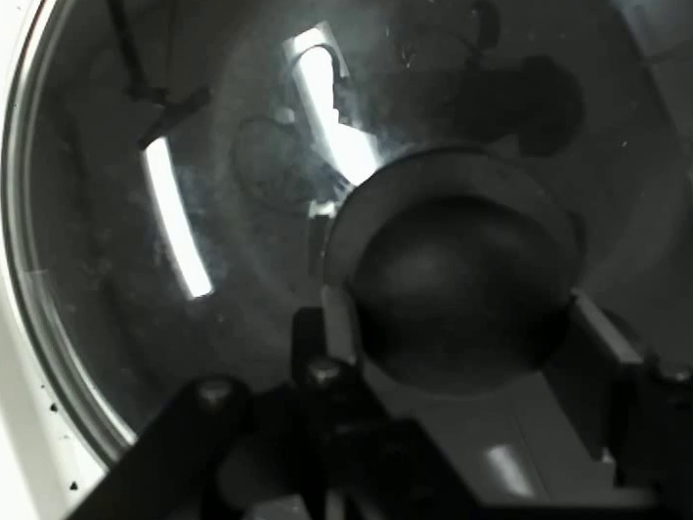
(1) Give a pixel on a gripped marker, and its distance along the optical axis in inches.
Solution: gripped marker not visible
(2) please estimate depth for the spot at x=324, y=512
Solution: 5 in
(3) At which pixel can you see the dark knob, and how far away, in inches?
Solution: x=461, y=289, 6 in
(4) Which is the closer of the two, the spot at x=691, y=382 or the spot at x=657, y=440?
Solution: the spot at x=657, y=440
